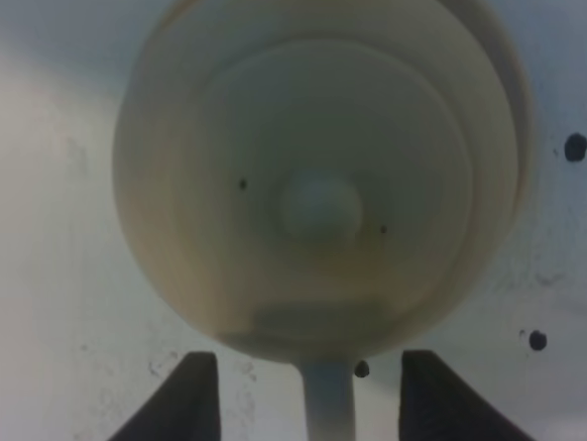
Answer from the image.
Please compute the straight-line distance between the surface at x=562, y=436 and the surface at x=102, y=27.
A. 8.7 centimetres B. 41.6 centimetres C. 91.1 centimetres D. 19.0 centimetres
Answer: D. 19.0 centimetres
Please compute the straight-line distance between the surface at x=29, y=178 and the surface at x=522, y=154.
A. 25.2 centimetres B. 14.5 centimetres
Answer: B. 14.5 centimetres
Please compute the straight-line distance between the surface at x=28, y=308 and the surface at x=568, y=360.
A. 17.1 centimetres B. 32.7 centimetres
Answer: A. 17.1 centimetres
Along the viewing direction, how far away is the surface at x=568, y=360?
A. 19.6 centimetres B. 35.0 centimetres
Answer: A. 19.6 centimetres
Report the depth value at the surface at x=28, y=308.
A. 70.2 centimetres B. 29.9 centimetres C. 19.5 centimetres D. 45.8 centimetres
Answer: C. 19.5 centimetres
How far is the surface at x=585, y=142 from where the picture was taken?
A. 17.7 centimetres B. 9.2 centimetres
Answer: A. 17.7 centimetres
